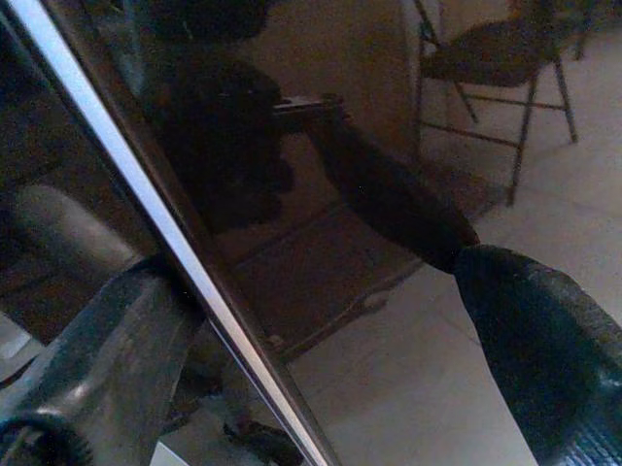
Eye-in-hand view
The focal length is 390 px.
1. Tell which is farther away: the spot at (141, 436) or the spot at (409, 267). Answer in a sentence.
The spot at (409, 267) sits farther back.
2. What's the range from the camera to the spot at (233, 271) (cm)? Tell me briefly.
Looks like 8.3 cm.
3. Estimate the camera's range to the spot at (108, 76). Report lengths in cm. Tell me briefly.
Depth: 6.1 cm.
